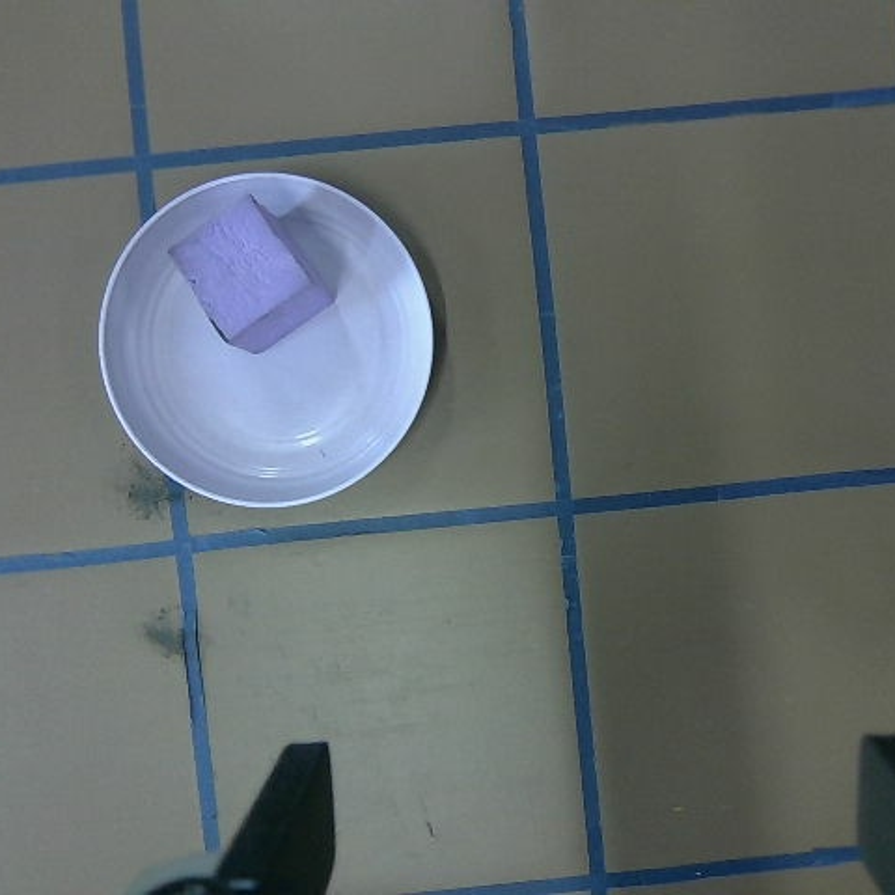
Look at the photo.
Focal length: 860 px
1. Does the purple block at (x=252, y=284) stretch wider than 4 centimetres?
yes
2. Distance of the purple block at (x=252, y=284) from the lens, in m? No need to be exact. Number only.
0.48
